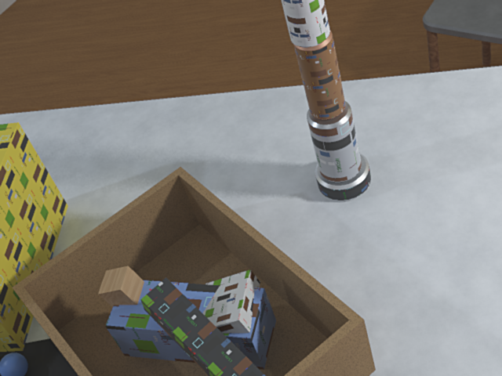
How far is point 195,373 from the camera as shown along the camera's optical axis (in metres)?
1.121

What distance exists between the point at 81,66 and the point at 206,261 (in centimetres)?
216.2

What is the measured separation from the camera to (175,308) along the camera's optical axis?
1.045m

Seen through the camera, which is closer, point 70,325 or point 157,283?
point 157,283

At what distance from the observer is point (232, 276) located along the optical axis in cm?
111.1

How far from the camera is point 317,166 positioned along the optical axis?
4.233 ft

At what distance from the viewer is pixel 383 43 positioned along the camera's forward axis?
2.911 metres

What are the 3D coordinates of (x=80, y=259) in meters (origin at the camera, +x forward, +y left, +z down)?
(1.183, 0.247, 0.104)

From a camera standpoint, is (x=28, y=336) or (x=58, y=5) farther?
(x=58, y=5)

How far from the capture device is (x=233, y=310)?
41.54 inches

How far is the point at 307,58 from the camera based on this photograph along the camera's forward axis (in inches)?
43.05

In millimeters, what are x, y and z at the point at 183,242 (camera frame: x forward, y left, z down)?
(1288, 106, 86)

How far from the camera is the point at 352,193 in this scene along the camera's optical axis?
1.260 metres

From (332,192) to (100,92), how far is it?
78.74 inches

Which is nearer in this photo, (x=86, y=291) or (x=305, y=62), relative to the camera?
(x=305, y=62)

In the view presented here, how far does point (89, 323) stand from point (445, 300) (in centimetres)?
52.1

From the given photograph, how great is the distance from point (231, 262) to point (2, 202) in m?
0.350
